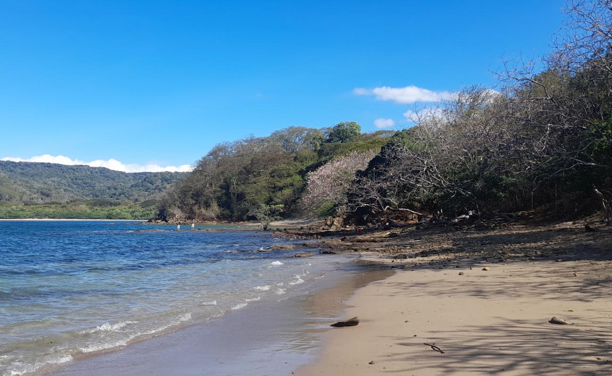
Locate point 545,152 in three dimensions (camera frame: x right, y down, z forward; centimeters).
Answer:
(776, -113, 1408)

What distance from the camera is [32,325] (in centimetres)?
710

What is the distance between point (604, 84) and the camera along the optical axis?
40.3ft

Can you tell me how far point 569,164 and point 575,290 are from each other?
8.80m

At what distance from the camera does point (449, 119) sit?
78.2 feet

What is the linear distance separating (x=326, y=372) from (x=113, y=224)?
3189 inches

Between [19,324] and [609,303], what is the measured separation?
28.7 ft

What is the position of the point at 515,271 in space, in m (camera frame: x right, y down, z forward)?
(4.25, 1.69, 8.83)

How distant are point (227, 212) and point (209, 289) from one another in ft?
203

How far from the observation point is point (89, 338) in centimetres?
625

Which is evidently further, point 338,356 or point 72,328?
point 72,328

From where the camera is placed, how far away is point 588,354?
3812mm

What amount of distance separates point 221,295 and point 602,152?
440 inches

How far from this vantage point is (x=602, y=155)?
1237cm

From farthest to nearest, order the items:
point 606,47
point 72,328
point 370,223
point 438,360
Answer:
point 370,223
point 606,47
point 72,328
point 438,360

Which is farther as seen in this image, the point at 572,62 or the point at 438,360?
the point at 572,62

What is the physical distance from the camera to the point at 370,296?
8164mm

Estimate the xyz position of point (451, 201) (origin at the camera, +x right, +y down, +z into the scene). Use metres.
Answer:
(7.13, 0.68, 21.31)

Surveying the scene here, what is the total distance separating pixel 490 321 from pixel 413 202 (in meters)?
22.3

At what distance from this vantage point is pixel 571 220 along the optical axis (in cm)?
1593

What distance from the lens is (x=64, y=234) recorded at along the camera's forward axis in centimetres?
4462

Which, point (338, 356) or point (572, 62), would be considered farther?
point (572, 62)

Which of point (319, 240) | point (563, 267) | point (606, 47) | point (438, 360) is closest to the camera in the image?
point (438, 360)
